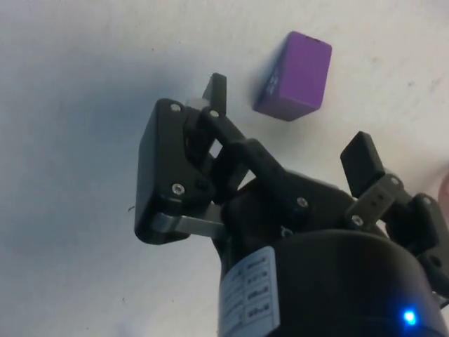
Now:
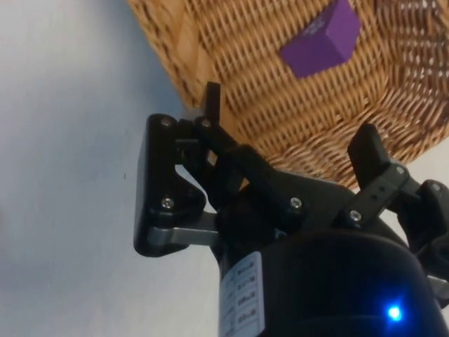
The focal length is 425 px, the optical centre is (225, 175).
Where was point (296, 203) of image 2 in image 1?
moved
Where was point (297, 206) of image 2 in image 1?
moved
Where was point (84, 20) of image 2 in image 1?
out of view
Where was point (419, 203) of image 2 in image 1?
moved
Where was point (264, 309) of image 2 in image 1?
on the gripper
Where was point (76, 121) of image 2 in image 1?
out of view
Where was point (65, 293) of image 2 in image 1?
[156, 80]
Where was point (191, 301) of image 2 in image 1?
[316, 146]
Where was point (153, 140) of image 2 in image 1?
moved
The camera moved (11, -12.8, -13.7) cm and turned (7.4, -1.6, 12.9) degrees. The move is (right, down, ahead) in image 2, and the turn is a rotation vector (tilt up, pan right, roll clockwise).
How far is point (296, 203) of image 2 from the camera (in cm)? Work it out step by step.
Match in image 1: it moved, so can't triangulate
Estimated depth: about 14.0 cm
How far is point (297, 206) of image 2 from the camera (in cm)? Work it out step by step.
Match in image 1: it moved, so can't triangulate
Estimated depth: about 13.9 cm
